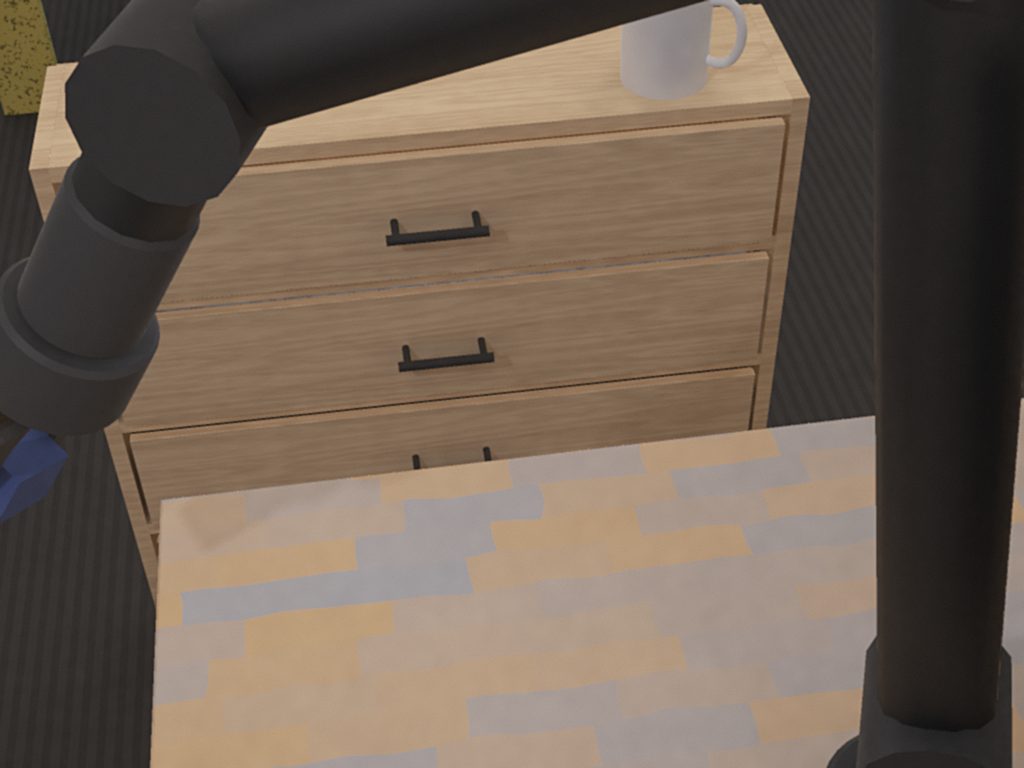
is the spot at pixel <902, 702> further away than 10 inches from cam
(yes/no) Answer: Yes.
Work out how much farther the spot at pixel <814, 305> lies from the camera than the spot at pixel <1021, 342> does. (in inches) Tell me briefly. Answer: Estimated 77.3 inches.
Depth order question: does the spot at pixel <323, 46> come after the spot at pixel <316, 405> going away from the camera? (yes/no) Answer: No.
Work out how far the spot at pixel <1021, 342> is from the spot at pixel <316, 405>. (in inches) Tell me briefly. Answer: 44.5 inches or so.
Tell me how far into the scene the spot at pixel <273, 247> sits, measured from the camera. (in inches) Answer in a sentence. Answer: It's about 57.8 inches away.
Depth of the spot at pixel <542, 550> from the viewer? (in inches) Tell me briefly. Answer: 38.2 inches.
